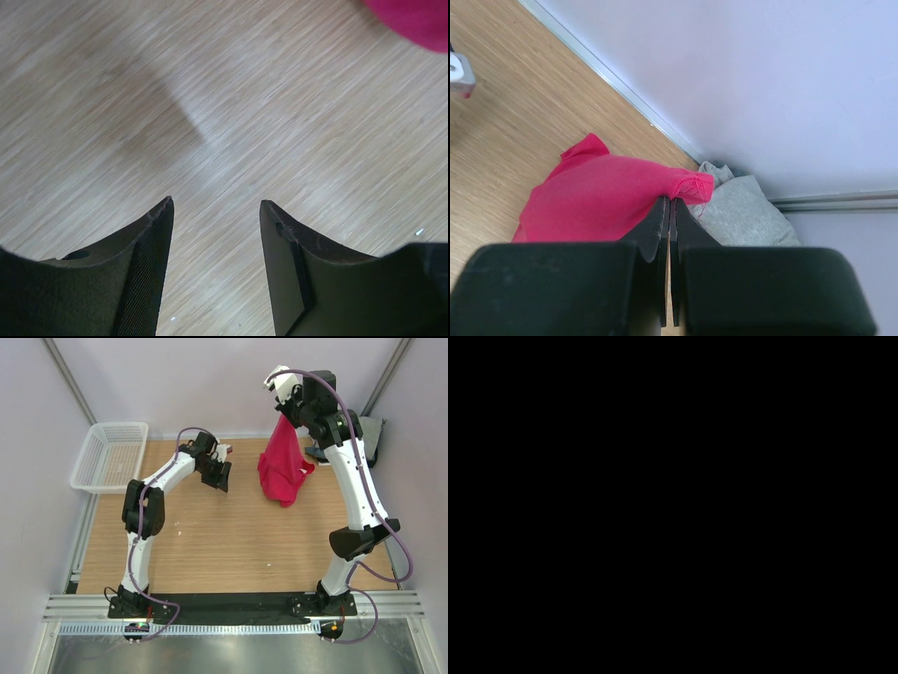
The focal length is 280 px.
> What's the 3D distance the spot at pixel (475,144) to the light grey folded t-shirt near (748,213)?
approximately 48.8 cm
> How far is the spot at pixel (779,192) to the spot at pixel (727,126)?
approximately 23.6 cm
> Depth estimate for the light grey folded t-shirt near (748,213), please.
approximately 53.2 cm
